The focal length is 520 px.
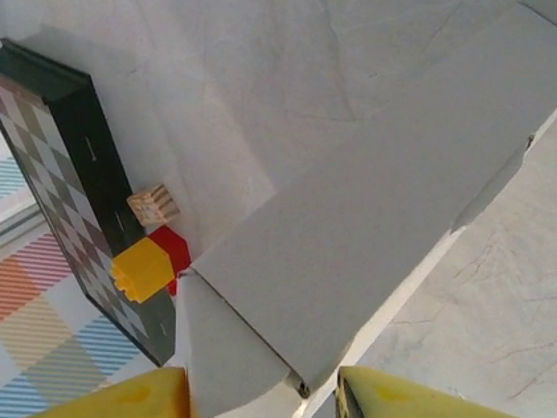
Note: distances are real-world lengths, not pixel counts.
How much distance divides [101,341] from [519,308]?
28.07 inches

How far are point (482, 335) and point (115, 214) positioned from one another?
0.334 meters

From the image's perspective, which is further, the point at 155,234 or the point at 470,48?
the point at 155,234

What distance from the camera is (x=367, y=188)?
0.345ft

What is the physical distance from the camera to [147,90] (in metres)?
0.346

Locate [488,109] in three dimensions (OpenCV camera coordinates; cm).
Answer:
(4.9, -2.3, 12.2)

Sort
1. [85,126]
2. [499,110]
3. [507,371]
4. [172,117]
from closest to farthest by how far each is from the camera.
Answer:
[499,110] → [507,371] → [172,117] → [85,126]

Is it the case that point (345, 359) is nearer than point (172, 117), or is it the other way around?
point (345, 359)

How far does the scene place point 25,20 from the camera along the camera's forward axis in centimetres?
43.3

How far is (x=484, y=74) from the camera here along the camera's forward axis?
0.130 meters

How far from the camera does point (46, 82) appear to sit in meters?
0.409

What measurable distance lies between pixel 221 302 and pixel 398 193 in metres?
0.042

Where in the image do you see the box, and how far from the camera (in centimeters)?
[393,221], 10.1 centimeters

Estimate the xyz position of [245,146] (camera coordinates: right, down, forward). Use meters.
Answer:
(-0.019, -0.036, 0.297)

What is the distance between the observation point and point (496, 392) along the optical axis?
260mm

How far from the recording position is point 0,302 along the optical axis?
79.4cm

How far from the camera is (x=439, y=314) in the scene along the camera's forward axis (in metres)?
0.257

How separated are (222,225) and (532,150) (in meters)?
0.238
